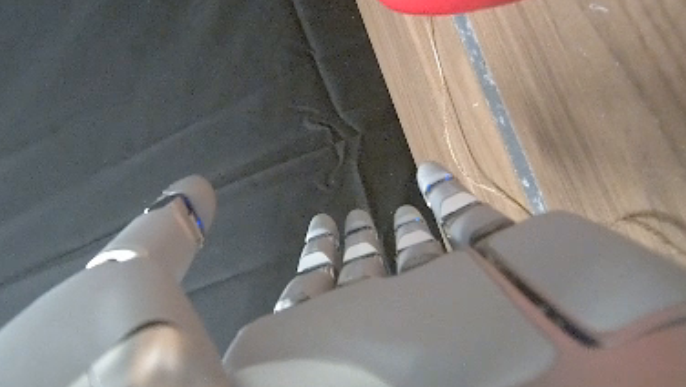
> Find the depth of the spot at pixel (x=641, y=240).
180 mm
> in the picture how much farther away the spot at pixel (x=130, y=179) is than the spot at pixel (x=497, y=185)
218 mm
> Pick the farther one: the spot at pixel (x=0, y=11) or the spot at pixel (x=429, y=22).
the spot at pixel (x=0, y=11)
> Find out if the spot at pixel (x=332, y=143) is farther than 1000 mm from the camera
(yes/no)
no
